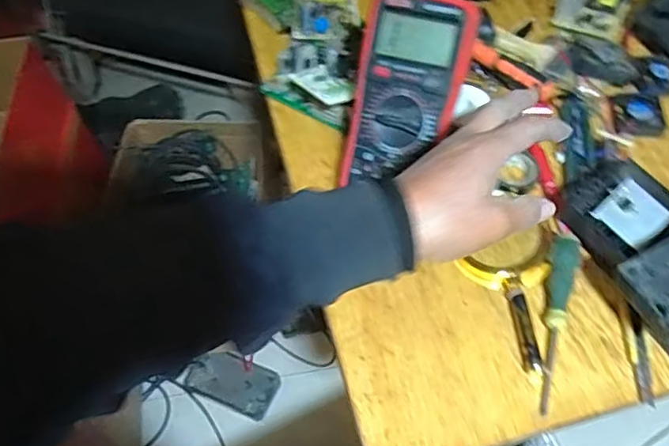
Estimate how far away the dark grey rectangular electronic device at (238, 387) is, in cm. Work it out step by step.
Edges: (190, 365), (271, 403)
Physical size across the view: about 15.8 cm
Size in the image = sqrt((271 - 190)^2 + (403 - 365)^2) = 89 px
Focal length: about 600 px
Depth = focal length * physical size / size in the image = 600 * 15.8 / 89 = 106.5 cm
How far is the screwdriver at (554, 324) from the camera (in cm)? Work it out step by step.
Edges: (568, 235), (544, 415)
Physical size across the view: about 14.9 cm
Size in the image = sqrt((568 - 544)^2 + (415 - 235)^2) = 182 px
Depth = focal length * physical size / size in the image = 600 * 14.9 / 182 = 49.1 cm
